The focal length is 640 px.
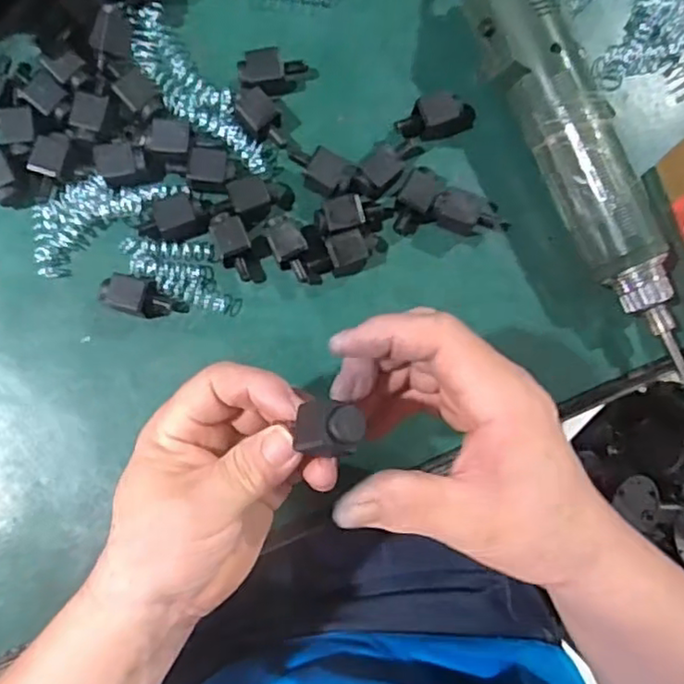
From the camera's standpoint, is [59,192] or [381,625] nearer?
[59,192]

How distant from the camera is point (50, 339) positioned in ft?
1.181

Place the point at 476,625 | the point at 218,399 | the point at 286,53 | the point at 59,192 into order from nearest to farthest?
1. the point at 218,399
2. the point at 59,192
3. the point at 286,53
4. the point at 476,625

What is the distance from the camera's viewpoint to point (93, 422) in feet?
1.177

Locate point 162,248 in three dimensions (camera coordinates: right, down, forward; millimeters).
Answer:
(-100, -52, 362)

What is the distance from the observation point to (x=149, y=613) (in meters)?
0.264

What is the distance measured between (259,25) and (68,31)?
0.353 feet

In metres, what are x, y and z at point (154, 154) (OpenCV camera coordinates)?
(-0.105, -0.104, 0.365)

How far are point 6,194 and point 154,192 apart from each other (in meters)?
0.079

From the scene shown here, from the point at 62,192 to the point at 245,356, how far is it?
0.438 feet

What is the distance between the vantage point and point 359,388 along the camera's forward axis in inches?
10.44

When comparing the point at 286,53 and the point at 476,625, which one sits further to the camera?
the point at 476,625

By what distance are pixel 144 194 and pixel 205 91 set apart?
6.9 centimetres

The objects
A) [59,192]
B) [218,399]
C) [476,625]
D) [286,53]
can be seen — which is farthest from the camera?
[476,625]

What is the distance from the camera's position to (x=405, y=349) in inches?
9.57

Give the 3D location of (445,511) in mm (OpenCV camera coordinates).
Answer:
(38, 62, 232)

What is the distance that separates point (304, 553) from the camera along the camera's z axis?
17.72 inches

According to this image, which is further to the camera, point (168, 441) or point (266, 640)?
point (266, 640)

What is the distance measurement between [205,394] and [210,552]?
0.066 meters

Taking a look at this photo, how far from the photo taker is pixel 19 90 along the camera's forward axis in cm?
36.2

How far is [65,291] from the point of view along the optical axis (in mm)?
363

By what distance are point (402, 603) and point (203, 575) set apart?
8.98 inches

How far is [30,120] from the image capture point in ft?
1.182
